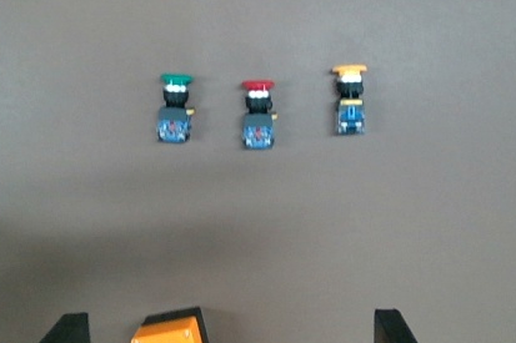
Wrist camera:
The up/down move of the end effector in its own frame that lines it up with the green button at pixel <175, 105> is 5.8 centimetres up.
The arm's lateral step to align the jaws with the green button at pixel <175, 105> is 8.8 centimetres to the left.
The forward offset of the green button at pixel <175, 105> from the gripper's fingertips along the gripper's pointing direction is 40.9 centimetres.
